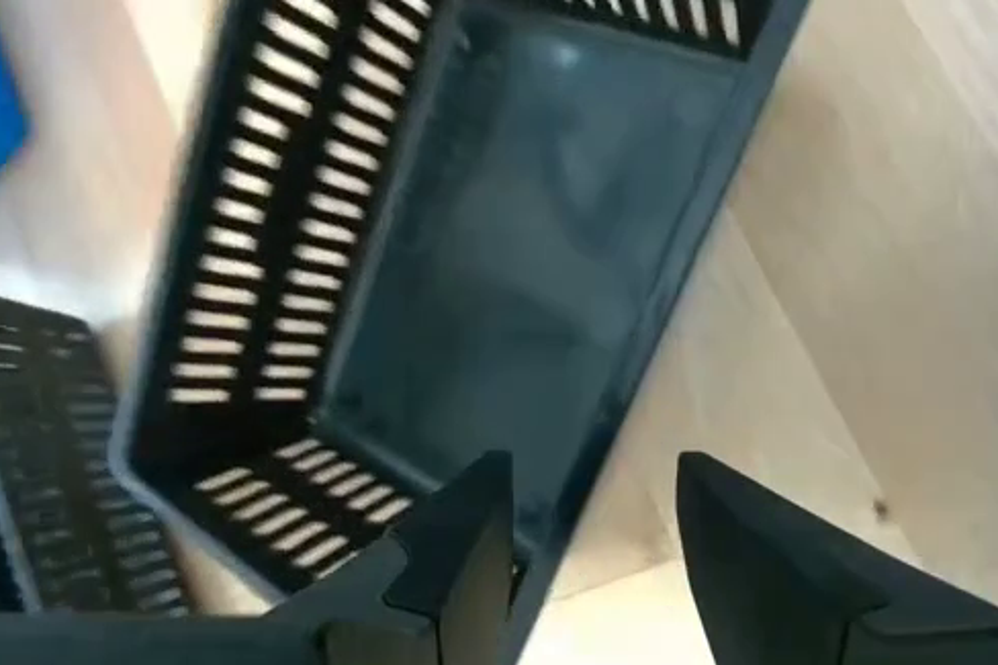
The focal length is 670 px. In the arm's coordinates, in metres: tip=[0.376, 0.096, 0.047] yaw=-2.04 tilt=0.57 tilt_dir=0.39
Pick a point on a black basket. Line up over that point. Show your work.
Black basket: at (13, 533)
Spot straight below the gripper: (607, 485)
Error right in the image: about -0.170 m
Error up in the image: about -0.022 m
Image right, in the arm's axes = (cos(yaw), sin(yaw)) = (cos(-2.04), sin(-2.04)) = (-0.452, -0.892)
Image up, in the arm's axes = (-sin(yaw), cos(yaw)) = (0.892, -0.452)
Move = error right * image right + error up * image up = -0.170 * (-0.452, -0.892) + (-0.022) * (0.892, -0.452) = (0.057, 0.162) m
Goal = tip + move = (0.376, 0.096) + (0.057, 0.162) = (0.433, 0.258) m
Distance to move = sqrt(0.057^2 + 0.162^2) = 0.172 m
Lined up already (within 0.02 m)? 0.172 >= 0.02, so no
